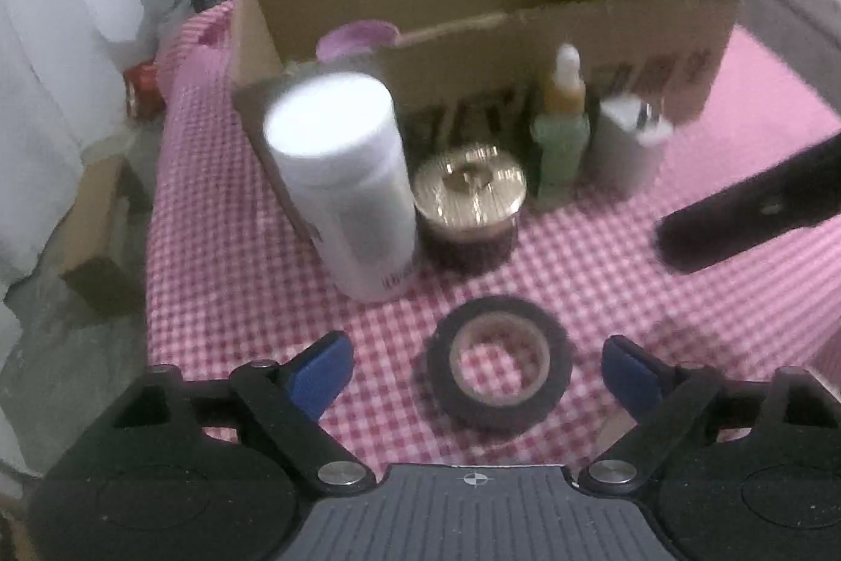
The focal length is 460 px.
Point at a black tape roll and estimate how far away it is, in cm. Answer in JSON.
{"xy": [522, 410], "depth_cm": 17.3}
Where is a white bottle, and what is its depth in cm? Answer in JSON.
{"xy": [331, 131], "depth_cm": 14.2}
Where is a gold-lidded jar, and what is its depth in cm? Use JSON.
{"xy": [470, 192], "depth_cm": 20.4}
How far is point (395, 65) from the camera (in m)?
0.171
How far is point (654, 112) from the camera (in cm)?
23.0
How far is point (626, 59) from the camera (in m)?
0.219
